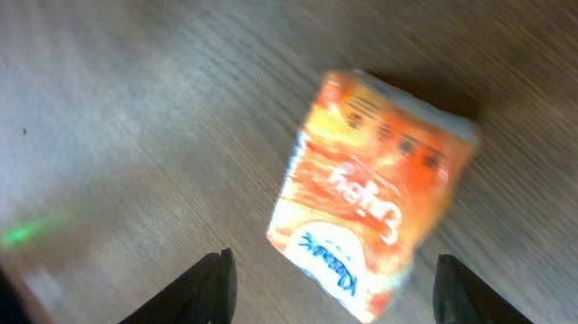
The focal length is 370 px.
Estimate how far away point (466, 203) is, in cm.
13.3
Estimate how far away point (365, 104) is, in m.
0.115
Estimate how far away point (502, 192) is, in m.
0.127
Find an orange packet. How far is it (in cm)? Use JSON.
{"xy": [382, 152], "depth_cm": 11.2}
